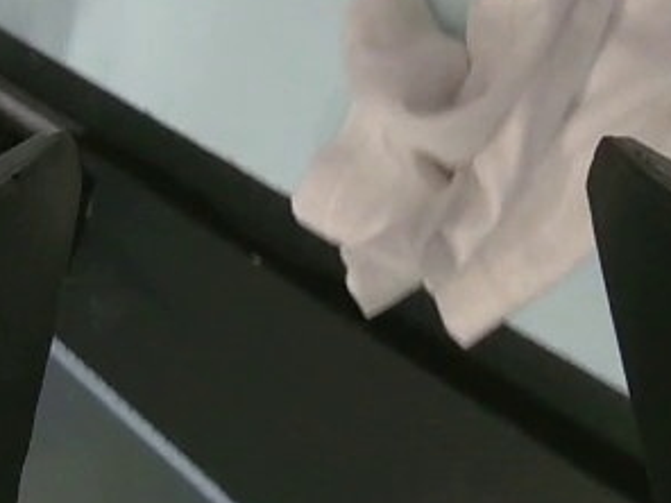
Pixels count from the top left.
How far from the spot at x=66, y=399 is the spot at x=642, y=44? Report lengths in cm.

40.6 centimeters

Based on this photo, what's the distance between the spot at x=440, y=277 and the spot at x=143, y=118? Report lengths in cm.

22.2 centimeters

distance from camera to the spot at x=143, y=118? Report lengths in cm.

51.1 centimeters

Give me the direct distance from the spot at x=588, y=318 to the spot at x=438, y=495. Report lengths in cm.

10.5 centimeters

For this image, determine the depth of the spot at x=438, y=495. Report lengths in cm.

38.9 centimeters

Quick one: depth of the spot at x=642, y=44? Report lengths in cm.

32.5 centimeters

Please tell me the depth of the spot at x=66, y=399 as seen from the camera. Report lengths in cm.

56.0 centimeters

